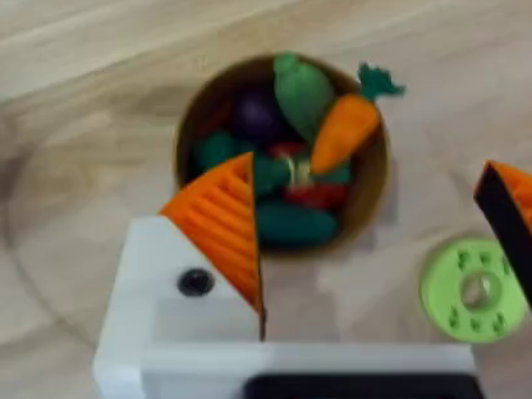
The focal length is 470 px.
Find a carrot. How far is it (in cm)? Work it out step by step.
Location: (351, 124)
Edges: (331, 107), (369, 136)
Size in pixels = √((369 - 331)² + (136 - 107)²) = 48 px
Real size ≈ 3.2 cm
Depth = focal length × real size / size in pixels = 470 × 3.2 / 48 = 31.3 cm
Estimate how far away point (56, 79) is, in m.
0.391
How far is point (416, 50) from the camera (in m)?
0.421
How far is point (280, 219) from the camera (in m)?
0.313
